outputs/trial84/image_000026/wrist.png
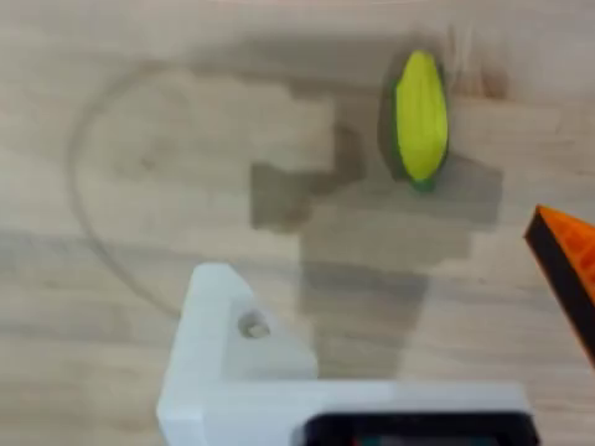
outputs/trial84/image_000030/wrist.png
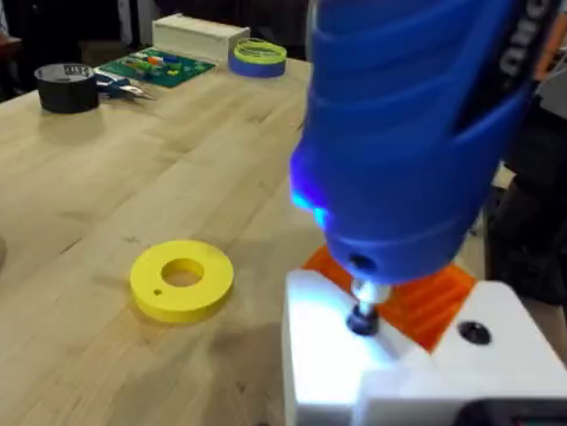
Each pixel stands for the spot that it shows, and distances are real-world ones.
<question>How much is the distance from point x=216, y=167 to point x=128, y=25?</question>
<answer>2396 mm.</answer>
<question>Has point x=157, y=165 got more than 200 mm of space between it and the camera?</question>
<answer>Yes.</answer>
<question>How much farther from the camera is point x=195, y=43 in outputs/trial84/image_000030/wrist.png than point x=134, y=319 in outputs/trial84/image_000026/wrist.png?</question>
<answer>558 mm.</answer>
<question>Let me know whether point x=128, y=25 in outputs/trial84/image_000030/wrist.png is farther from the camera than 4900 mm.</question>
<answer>No.</answer>
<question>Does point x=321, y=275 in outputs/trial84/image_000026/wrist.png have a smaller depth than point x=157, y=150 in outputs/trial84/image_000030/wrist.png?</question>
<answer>Yes.</answer>
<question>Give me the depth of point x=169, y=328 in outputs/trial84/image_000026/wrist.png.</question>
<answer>350 mm.</answer>
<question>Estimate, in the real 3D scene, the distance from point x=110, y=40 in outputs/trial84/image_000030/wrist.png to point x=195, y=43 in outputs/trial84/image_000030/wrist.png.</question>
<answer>1770 mm.</answer>
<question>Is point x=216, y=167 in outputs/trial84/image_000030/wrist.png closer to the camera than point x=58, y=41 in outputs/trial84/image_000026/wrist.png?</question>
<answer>No.</answer>
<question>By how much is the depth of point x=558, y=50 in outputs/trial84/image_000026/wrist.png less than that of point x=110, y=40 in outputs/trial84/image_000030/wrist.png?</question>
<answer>2056 mm.</answer>
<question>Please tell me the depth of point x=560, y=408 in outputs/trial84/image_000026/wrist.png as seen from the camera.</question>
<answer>363 mm.</answer>
